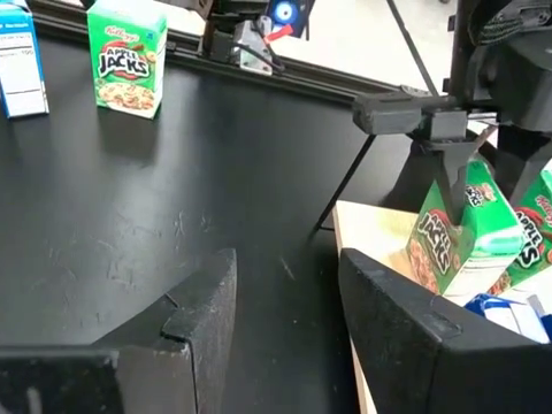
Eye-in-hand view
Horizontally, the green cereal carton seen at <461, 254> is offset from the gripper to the right.
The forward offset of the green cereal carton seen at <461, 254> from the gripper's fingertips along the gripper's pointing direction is 145 millimeters.
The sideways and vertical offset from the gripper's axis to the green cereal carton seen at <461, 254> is 134 millimeters right and 72 millimeters down.
